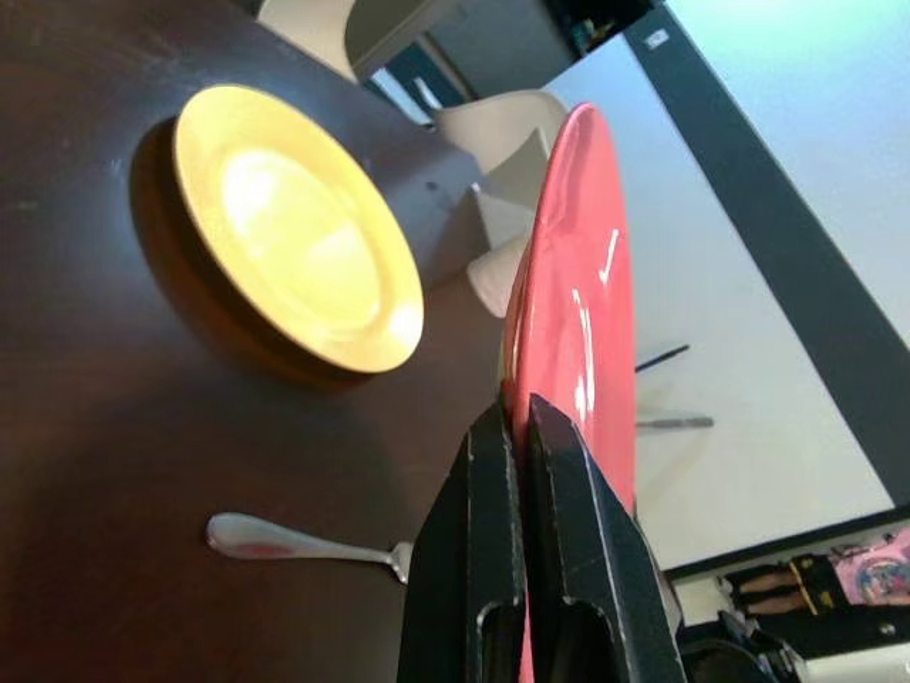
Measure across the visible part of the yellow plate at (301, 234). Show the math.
True span: about 20.7 cm
Opposite edges: (196, 96), (401, 363)
Apparent span = sqrt((401 - 196)^2 + (363 - 96)^2) = 337 px
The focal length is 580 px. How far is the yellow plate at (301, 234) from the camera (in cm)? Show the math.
Depth = focal length * true span / apparent span = 580 * 20.7 / 337 = 35.6 cm
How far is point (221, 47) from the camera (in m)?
0.42
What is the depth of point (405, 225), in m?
0.56
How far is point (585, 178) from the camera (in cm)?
18.8
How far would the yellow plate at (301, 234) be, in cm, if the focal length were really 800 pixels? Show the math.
Depth = focal length * true span / apparent span = 800 * 20.7 / 337 = 49.1 cm
